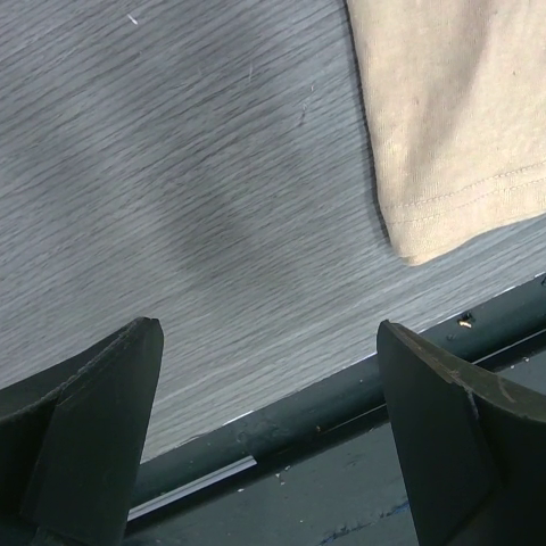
1. Does the TCP fall short of the tan cloth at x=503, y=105 after 4 centimeters along its heading? Return a boolean.
true
2. What direction, left or right, puts the gripper in line with the tan cloth?
Right for the tan cloth.
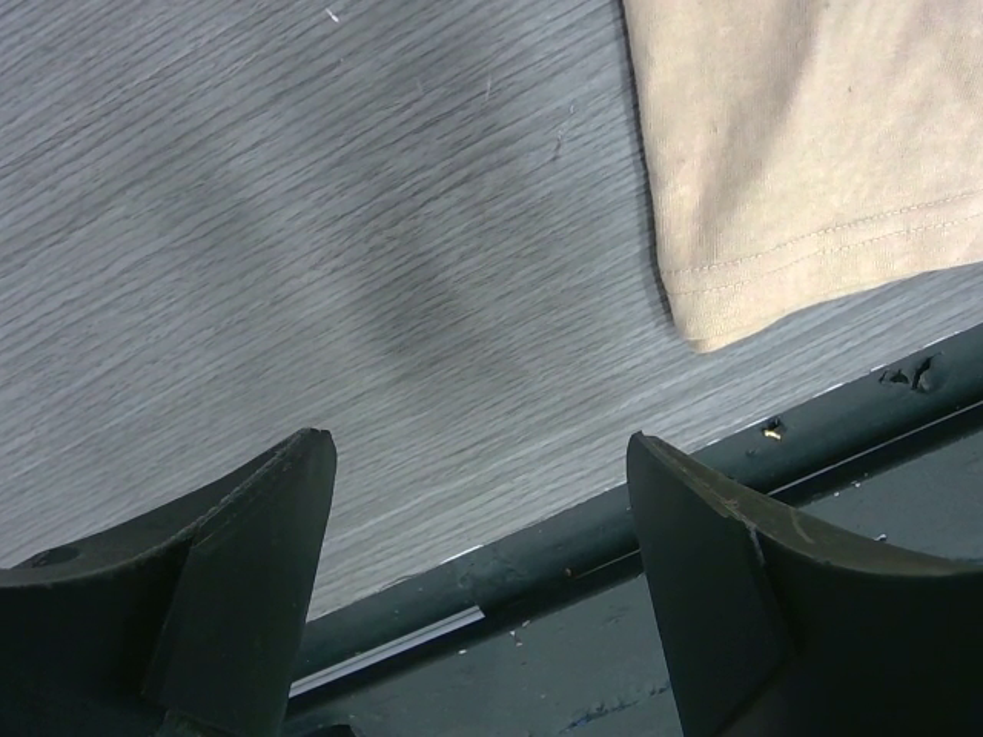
3. Does the TCP fall short of the tan cloth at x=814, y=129 after 20 centimeters along its heading? Return a boolean.
false
4. What direction, left or right, puts the gripper in line with the tan cloth?
Right for the tan cloth.
